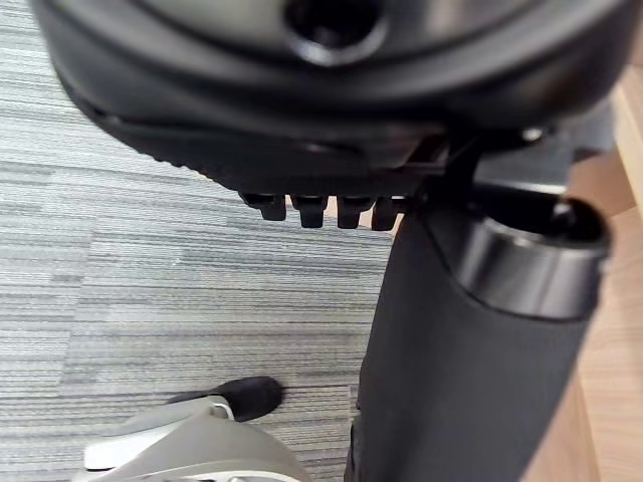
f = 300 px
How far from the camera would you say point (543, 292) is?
About 42 millimetres
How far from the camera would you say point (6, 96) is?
About 564 millimetres
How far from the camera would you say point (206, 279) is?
About 553 millimetres
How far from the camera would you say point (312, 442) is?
About 521 millimetres
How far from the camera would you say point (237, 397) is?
About 497 millimetres
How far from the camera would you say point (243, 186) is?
About 74 millimetres
